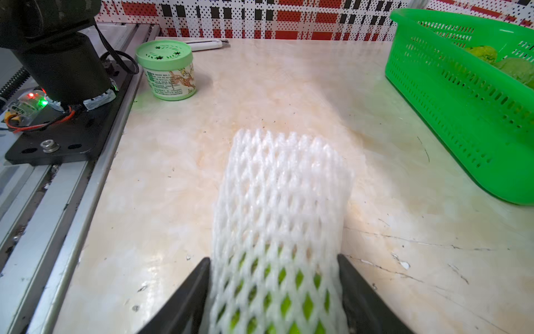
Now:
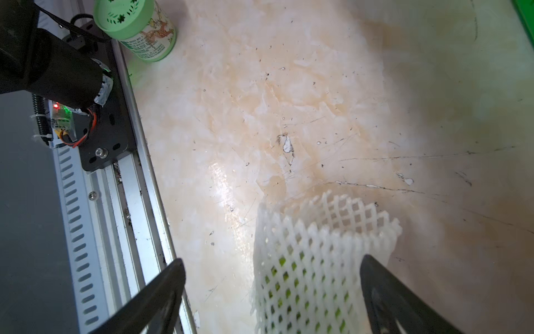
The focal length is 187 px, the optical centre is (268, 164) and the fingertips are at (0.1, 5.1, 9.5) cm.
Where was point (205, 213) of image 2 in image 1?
[147, 255]
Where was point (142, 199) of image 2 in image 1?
[61, 216]
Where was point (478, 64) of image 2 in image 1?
[436, 177]
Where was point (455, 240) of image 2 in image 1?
out of view
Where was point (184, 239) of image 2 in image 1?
[90, 290]
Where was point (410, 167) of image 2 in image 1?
[404, 250]
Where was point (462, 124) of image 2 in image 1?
[439, 218]
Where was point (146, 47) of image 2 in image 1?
[166, 84]
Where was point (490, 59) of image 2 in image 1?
[444, 177]
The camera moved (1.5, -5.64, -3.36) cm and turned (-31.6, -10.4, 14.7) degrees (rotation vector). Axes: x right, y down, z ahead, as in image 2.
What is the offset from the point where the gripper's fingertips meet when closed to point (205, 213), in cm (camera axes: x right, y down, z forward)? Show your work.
Match in image 1: (147, 255)
Lens distortion: small
With the camera's turn undone = (147, 255) rotated by (31.6, 10.4, -14.7) degrees = (211, 162)
Disparity in y = 162 - 213 = -51 px
Pixels from centre = 162 - 164 = -2 px
Depth = (focal length * move down - pixels from centre * move ahead) / disparity = (187 * (-5.64) - (-2) * (-3.36)) / (-51) = (-1054.68 - 6.72) / (-51) = -1061.4 / (-51) = 20.8 cm
Right of the camera ~ -7.1 cm
Down from the camera ~ 5.1 cm
Offset = (right, down, depth) - fingertips = (-7.1, 5.1, 20.8) - (0.1, 5.1, 9.5) = (-7.2, 0.0, 11.3) cm
Between the fingers? no
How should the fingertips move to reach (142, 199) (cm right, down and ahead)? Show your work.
Match in image 1: (61, 216)
Lens distortion: small
With the camera's turn undone = (61, 216) rotated by (31.6, 10.4, -14.7) degrees = (136, 149)
Disparity in y = 149 - 199 = -50 px
Pixels from centre = 149 - 164 = -15 px
Depth = (focal length * move down - pixels from centre * move ahead) / disparity = (187 * (-5.64) - (-15) * (-3.36)) / (-50) = (-1054.68 - 50.4) / (-50) = -1105.08 / (-50) = 22.1 cm
Right of the camera ~ -15.0 cm
Down from the camera ~ 3.9 cm
Offset = (right, down, depth) - fingertips = (-15.0, 3.9, 22.1) - (0.1, 5.1, 9.5) = (-15.1, -1.2, 12.6) cm
Between the fingers? no
